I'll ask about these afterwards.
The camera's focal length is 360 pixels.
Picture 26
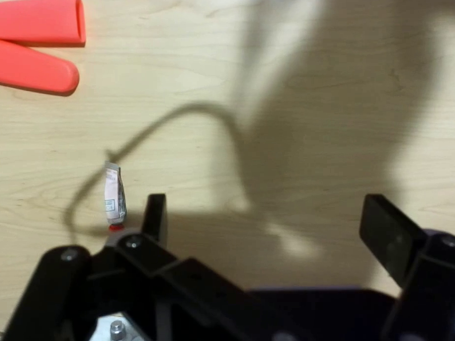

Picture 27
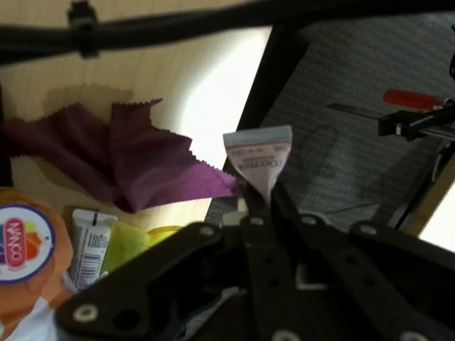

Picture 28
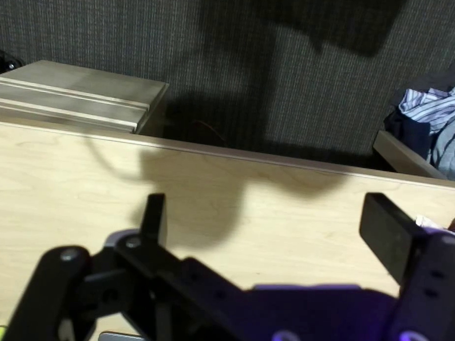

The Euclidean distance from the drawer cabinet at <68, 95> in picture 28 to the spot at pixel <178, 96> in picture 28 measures 19.2in.
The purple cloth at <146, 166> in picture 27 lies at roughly 9.5in from the camera.
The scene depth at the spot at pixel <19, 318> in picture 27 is 7.5in.
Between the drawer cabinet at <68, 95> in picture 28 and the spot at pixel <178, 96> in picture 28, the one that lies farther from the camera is the spot at pixel <178, 96> in picture 28.
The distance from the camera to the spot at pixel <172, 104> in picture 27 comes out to 10.0in.
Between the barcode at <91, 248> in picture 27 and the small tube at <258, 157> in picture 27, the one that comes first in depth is the small tube.
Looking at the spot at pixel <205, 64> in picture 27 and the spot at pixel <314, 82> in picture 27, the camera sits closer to the spot at pixel <205, 64> in picture 27.
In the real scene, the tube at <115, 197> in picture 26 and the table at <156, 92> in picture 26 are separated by 4.8in, point to point.
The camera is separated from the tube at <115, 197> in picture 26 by 15.4in.
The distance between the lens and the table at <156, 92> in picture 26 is 15.1in.
